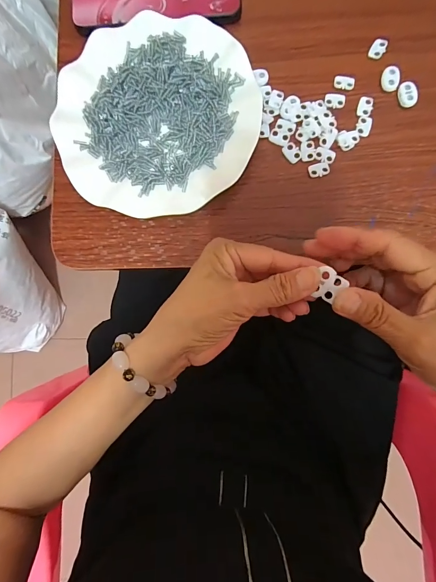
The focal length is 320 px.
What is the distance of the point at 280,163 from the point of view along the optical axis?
30.1 centimetres

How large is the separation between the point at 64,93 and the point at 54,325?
634 mm

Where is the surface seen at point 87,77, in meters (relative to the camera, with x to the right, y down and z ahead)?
(-0.124, -0.201, 0.295)

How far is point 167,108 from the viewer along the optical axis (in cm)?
29.7

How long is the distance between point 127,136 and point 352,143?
0.211 meters

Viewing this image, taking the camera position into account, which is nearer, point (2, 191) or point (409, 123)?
point (409, 123)

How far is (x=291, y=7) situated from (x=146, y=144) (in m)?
0.202

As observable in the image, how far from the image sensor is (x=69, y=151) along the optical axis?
0.941 ft

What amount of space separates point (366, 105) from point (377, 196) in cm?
8.7

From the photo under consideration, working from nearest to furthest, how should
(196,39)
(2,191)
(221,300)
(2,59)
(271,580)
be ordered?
(221,300), (196,39), (271,580), (2,59), (2,191)

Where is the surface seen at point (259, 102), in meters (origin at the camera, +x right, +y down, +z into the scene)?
(0.037, -0.167, 0.281)

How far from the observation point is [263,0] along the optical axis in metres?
0.318

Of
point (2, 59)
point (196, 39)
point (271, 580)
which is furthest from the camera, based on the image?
point (2, 59)

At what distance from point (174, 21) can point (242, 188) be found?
162mm

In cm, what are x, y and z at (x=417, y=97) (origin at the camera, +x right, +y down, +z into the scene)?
(18.2, -17.6, 29.3)

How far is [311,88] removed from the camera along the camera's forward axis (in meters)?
0.302

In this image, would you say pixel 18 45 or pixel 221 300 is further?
pixel 18 45

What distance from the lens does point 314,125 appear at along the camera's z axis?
297 millimetres

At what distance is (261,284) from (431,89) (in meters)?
0.263

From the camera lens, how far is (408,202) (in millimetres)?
294

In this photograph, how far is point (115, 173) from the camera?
0.292 m

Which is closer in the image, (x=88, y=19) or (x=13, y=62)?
(x=88, y=19)

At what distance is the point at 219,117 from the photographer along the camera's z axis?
0.291 metres
